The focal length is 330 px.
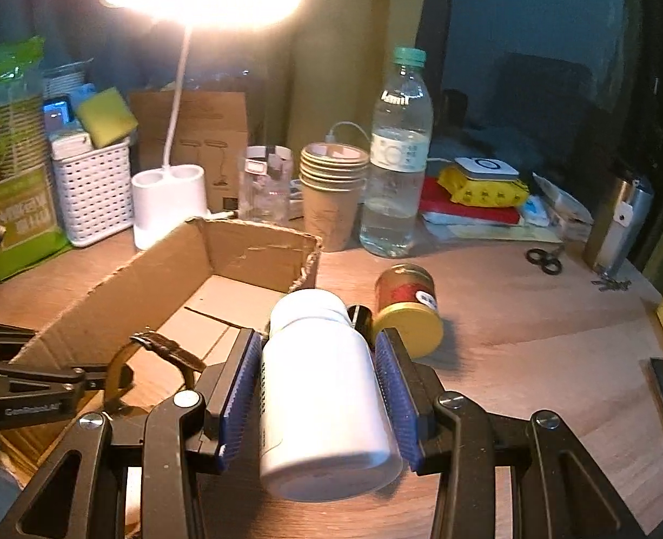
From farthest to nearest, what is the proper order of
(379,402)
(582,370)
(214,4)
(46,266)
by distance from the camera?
(46,266)
(582,370)
(214,4)
(379,402)

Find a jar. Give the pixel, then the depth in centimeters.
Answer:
(408,309), 23.6 centimeters

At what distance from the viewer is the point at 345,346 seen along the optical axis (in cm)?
10.6

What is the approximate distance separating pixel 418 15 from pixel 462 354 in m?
0.448

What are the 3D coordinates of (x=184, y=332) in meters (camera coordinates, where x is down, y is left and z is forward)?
(0.054, 0.123, 0.258)

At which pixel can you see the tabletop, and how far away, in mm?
(538, 328), 302 mm

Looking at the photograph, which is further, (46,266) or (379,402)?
(46,266)

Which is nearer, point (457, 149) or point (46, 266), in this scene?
point (46, 266)

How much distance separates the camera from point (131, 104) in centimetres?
31.9

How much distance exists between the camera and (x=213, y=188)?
0.408 m

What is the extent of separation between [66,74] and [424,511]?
69.9 cm

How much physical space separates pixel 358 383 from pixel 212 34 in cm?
48.1

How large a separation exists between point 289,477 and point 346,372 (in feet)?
0.117

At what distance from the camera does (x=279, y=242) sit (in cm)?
28.3

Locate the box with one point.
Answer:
(149, 290)

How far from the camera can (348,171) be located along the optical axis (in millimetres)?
323

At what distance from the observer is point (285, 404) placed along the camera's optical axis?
0.088m

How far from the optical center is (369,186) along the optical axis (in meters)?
0.356

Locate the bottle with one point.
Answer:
(322, 393)

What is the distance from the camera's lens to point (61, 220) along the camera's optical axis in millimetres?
308

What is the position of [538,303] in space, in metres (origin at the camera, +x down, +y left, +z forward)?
(0.043, -0.242, 0.336)
